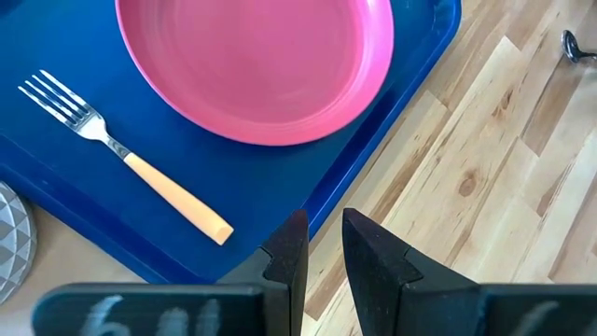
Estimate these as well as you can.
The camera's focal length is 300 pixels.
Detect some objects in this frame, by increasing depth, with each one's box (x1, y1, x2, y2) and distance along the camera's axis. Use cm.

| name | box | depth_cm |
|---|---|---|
| blue tray | [0, 0, 461, 284] | 25.1 |
| pink plate | [117, 0, 394, 146] | 29.2 |
| black spoon | [562, 30, 597, 63] | 40.8 |

